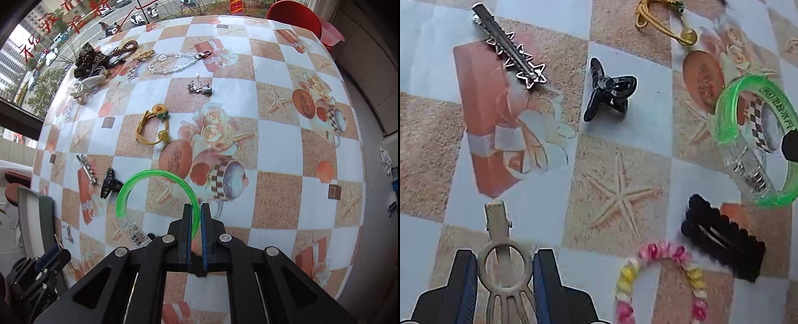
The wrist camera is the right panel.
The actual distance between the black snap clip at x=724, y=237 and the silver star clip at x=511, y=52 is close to 0.179 m.
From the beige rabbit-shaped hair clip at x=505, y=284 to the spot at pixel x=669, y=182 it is 0.137 m.
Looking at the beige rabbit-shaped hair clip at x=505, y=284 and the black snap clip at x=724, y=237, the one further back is the black snap clip.
